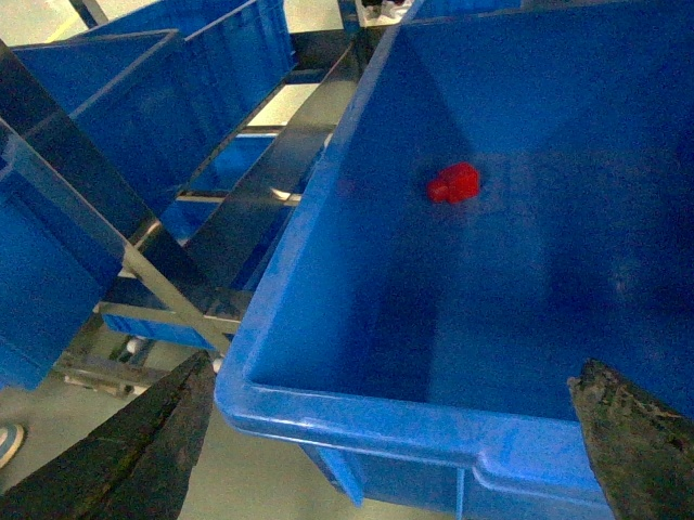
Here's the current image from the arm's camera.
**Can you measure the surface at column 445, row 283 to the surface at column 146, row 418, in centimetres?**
It comes to 38.8 centimetres.

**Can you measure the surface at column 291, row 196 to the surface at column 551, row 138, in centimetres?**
It comes to 36.9 centimetres.

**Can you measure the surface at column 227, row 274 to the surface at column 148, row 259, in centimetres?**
It comes to 13.2 centimetres.

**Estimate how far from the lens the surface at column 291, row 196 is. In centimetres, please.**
Around 66.2 centimetres.

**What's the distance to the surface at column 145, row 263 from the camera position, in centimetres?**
Its depth is about 38.7 centimetres.

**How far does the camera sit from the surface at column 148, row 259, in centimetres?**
Somewhere near 38.4 centimetres.

